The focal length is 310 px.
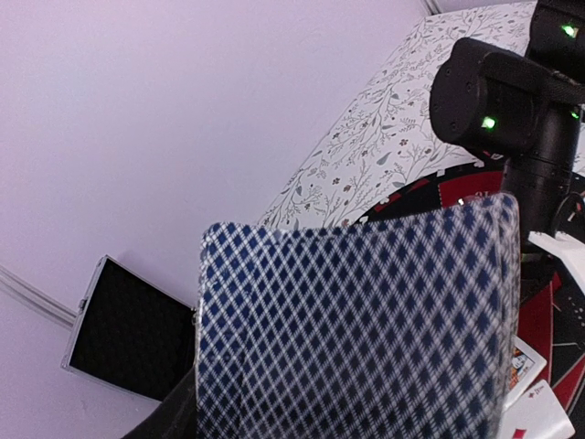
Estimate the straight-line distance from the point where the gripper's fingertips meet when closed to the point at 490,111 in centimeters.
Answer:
16.6

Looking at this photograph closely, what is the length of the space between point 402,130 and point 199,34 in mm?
418

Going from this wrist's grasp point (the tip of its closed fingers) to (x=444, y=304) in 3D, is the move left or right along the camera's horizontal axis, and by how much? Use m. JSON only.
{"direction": "right", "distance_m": 0.028}

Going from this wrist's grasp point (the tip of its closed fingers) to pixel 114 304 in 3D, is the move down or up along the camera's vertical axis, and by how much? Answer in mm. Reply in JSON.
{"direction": "down", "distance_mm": 92}

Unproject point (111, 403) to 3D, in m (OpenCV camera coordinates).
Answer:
(-0.314, 0.331, 0.419)

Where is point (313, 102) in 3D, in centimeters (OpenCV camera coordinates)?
(5.3, -24.9, 65.7)

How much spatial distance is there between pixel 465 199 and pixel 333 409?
36.7cm

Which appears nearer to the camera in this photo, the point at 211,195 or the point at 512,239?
the point at 512,239

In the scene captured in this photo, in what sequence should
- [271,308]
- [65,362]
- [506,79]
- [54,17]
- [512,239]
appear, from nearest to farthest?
[512,239]
[271,308]
[506,79]
[65,362]
[54,17]

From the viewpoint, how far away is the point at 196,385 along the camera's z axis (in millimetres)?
69

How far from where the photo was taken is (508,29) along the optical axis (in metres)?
0.45

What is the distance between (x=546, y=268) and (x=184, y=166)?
572mm

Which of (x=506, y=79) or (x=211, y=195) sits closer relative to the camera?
(x=506, y=79)

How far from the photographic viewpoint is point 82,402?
37.0 centimetres

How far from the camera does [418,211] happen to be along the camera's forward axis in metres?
0.40

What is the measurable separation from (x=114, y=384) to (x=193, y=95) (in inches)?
20.28

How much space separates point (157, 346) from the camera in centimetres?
47.5

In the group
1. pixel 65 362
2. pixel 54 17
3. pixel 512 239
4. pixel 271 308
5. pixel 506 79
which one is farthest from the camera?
pixel 54 17

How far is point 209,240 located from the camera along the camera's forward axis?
0.08 meters

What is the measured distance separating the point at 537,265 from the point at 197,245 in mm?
579

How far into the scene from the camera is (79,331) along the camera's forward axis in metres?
0.36

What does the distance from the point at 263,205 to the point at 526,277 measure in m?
0.55

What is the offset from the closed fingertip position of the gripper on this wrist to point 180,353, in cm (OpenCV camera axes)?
(-19.8, 19.7, 41.0)

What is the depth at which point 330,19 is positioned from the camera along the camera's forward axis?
24.28 inches

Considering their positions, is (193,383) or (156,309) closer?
(193,383)

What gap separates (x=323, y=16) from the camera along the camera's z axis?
1.990 feet

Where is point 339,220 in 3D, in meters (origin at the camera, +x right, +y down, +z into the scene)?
(0.080, 0.008, 0.495)
